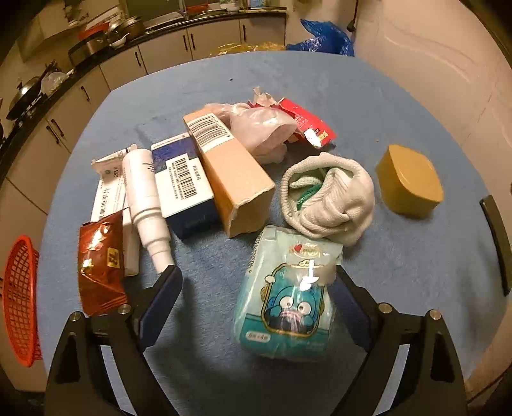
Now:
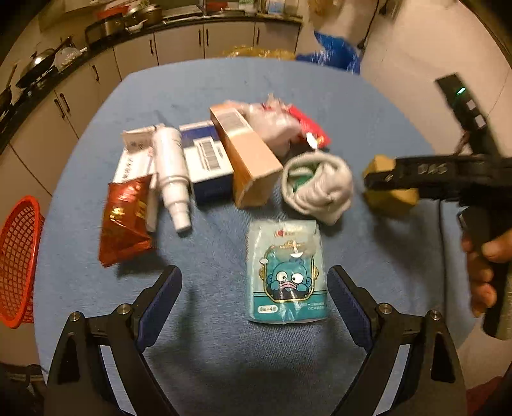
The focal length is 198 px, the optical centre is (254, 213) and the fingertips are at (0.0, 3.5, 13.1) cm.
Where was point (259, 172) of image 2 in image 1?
[242, 196]
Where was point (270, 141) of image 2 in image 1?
[261, 147]
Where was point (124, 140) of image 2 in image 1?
[97, 170]
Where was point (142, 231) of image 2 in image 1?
[116, 283]
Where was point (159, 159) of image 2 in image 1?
[129, 191]
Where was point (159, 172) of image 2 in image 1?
[131, 206]
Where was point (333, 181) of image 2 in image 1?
[349, 193]
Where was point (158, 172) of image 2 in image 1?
[130, 206]
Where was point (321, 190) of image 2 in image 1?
[335, 207]
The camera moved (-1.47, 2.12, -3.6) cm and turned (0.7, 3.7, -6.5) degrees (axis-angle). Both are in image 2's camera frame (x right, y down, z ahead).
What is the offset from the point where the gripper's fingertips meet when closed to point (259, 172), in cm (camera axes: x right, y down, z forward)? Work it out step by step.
Match in image 1: (242, 196)
Lens distortion: small
Without the rotation = (242, 196) rotated by (-0.7, -3.7, 6.5) degrees = (231, 196)
Parallax in x = 231 − 259 = -28 px
Pixels from centre = 231 − 254 = -23 px
Depth = (focal length × move right − pixels from centre × move ahead) ÷ parallax = (198 × (-1.47) − (-23) × (-3.6)) ÷ (-28) = (-291.06 − 82.8) ÷ (-28) = -373.86 ÷ (-28) = 13.4 cm
Right of the camera = (x − centre x) × depth ÷ focal length = (259 − 254) × 13.4 ÷ 198 = 0.3 cm
Down from the camera = (y − centre y) × depth ÷ focal length = (172 − 213) × 13.4 ÷ 198 = -2.8 cm
Offset = (right, down, depth) − fingertips = (0.3, -2.8, 13.4) − (0.0, 3.5, 13.1) = (0.3, -6.3, 0.3) cm
Between the fingers? no
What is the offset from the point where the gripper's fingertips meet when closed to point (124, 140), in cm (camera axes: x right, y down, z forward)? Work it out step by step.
Match in image 1: (97, 170)
Lens distortion: too large to triangulate
Depth ≈ 17.3 cm
Right of the camera ≈ -14.3 cm
Down from the camera ≈ -8.0 cm
Offset = (right, down, depth) − fingertips = (-14.3, -8.0, 17.3) − (0.0, 3.5, 13.1) = (-14.3, -11.5, 4.2) cm
Between the fingers? no
